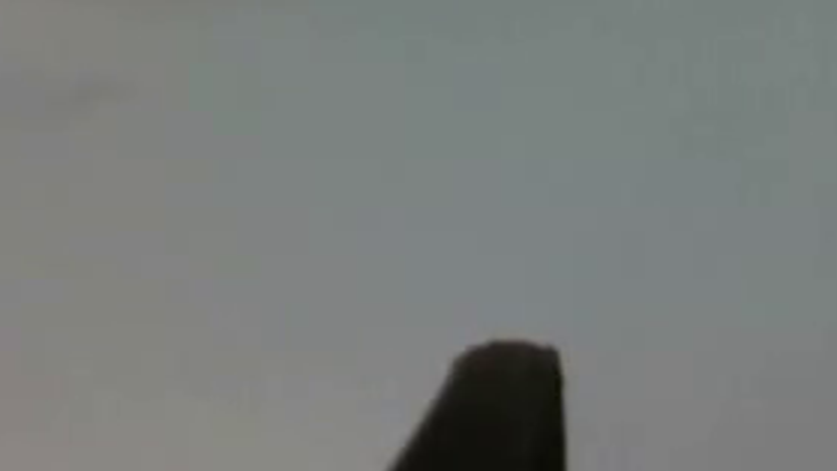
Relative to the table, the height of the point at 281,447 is 0 inches.
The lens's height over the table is 15 inches.
